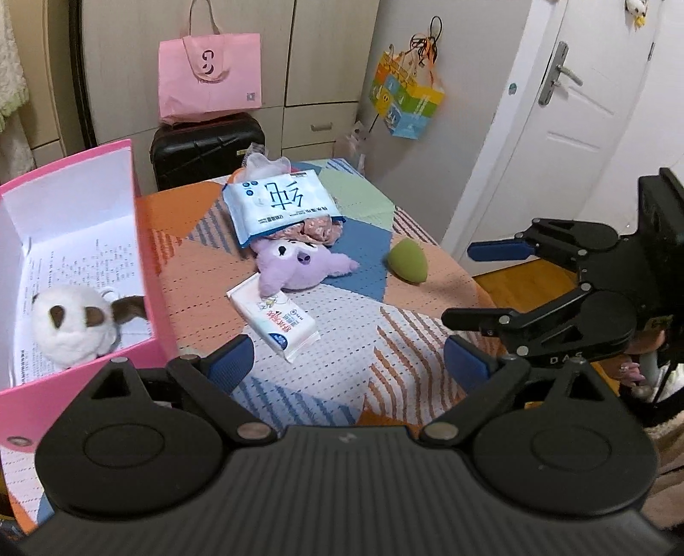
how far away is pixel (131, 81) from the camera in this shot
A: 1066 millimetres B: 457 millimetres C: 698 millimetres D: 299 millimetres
C
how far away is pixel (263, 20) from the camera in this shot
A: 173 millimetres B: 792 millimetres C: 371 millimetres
B
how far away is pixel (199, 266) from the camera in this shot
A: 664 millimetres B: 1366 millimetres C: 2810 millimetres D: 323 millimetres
D
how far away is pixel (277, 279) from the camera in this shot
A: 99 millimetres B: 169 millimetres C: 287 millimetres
C
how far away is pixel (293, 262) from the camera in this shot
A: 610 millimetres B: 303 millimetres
B
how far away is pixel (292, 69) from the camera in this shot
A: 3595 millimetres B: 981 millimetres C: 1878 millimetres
B
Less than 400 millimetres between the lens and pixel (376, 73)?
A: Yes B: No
B
